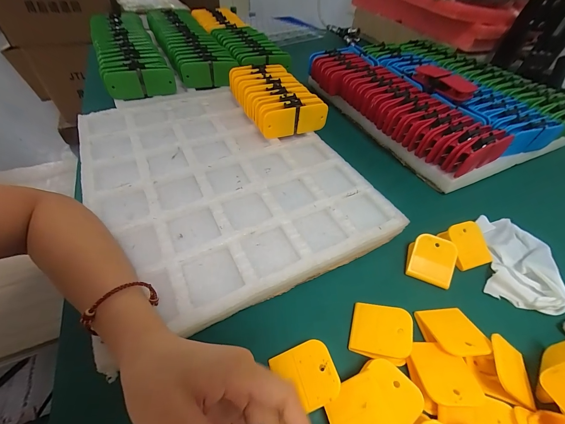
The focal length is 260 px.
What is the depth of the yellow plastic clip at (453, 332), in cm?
25.4
